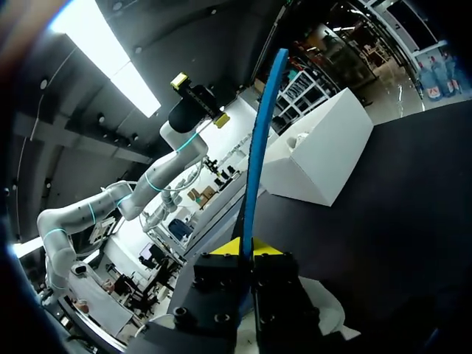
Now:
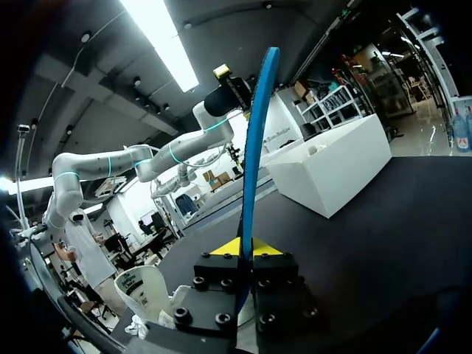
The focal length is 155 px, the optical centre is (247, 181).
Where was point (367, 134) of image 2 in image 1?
[345, 110]
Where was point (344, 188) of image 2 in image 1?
[337, 171]
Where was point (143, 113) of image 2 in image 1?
[114, 148]
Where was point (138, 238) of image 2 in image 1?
[143, 274]
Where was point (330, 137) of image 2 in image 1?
[305, 124]
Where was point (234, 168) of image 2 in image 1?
[216, 180]
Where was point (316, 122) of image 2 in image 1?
[284, 113]
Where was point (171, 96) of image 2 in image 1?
[137, 124]
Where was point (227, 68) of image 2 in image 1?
[185, 76]
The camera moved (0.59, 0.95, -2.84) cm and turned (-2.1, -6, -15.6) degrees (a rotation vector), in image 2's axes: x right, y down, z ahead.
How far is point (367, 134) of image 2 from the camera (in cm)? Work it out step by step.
Same point in image 1: (345, 110)
Lens distortion: too large to triangulate
Depth by eye ≈ 28.5 cm
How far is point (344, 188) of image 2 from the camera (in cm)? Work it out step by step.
Same point in image 1: (337, 171)
Lens distortion: too large to triangulate
Depth by eye ≈ 29.3 cm
